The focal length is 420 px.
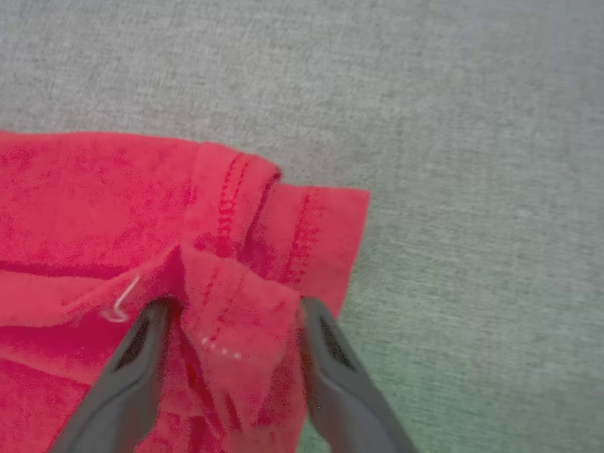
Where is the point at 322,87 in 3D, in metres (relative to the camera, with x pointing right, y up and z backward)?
(0.007, 0.051, -0.160)

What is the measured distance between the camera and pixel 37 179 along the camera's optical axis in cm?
12.9

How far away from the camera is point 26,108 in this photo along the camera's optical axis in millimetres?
146

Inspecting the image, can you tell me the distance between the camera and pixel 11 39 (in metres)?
0.156

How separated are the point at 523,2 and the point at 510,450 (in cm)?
16.3

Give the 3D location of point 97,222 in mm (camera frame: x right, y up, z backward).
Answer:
(-66, 1, -128)

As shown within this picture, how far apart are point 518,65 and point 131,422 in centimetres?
17.5

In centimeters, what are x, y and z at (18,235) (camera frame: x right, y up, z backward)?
(-9.4, -0.3, -12.6)

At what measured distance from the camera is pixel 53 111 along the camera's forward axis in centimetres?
14.7

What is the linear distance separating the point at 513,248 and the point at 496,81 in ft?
0.207

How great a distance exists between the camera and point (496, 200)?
15.2 centimetres

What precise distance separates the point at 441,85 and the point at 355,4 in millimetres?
48

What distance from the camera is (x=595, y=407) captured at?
13.5 centimetres

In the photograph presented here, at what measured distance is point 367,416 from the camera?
0.075m

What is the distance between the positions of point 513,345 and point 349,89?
0.100 m

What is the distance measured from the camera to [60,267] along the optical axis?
12.5 centimetres

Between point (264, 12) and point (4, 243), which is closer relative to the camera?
point (4, 243)

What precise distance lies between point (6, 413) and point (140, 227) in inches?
2.88

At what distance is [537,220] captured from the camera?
0.151 m
